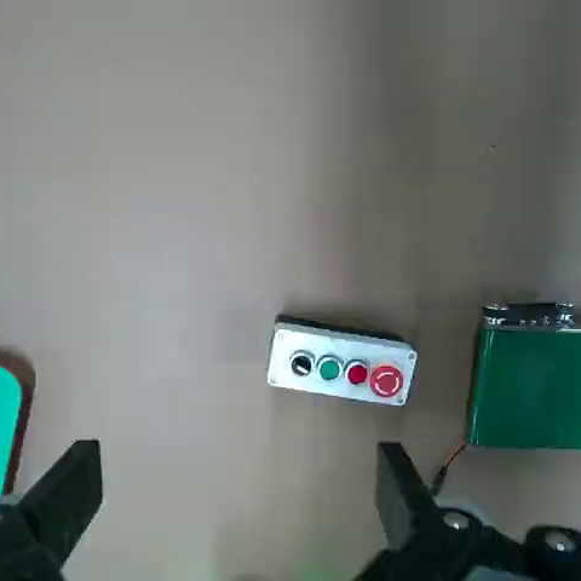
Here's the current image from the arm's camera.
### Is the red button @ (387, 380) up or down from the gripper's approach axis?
down

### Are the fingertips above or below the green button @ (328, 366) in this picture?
below

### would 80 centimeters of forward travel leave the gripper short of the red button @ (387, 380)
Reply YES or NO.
NO

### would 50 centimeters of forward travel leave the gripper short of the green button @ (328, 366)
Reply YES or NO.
NO

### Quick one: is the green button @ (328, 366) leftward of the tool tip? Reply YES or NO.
NO

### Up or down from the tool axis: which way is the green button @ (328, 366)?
down

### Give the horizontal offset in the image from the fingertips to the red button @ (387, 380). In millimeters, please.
141 millimeters to the right

